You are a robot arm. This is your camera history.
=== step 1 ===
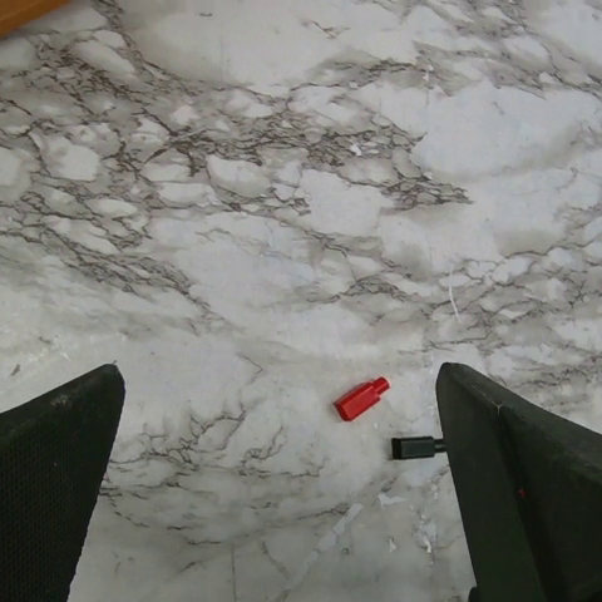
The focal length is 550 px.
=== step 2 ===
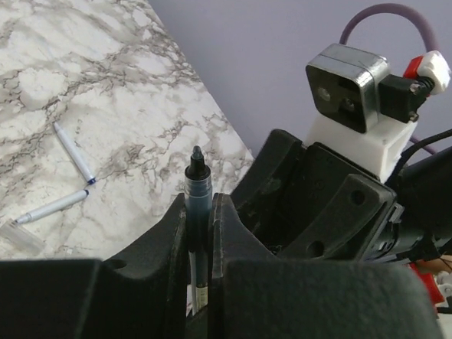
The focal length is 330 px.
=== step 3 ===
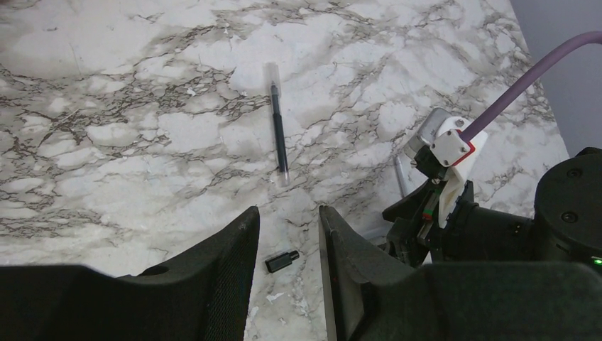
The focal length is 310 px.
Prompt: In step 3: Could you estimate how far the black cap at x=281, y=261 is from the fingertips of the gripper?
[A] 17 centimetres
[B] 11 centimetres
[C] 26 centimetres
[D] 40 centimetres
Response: [A]

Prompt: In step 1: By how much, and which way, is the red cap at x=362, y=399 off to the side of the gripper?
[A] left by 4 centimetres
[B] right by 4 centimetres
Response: [B]

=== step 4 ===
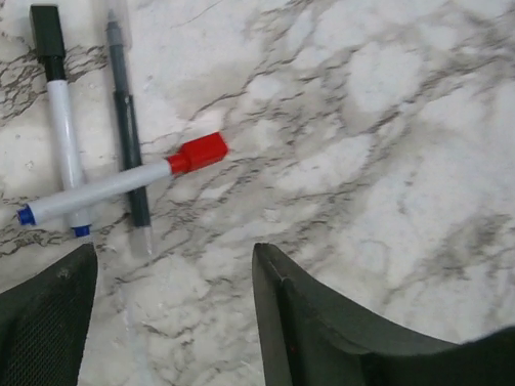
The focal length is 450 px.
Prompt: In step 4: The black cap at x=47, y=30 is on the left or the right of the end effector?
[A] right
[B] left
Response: [B]

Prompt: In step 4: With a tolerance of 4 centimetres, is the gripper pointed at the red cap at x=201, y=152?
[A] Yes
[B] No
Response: [A]

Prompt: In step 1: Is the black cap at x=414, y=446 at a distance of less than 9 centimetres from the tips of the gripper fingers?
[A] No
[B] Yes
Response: [A]

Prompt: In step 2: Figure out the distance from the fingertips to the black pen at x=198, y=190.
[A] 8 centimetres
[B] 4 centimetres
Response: [B]

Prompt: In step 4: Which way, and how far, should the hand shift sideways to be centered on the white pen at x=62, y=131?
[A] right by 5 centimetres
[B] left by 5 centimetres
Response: [B]

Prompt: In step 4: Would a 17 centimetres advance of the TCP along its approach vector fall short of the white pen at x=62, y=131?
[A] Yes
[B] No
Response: [B]

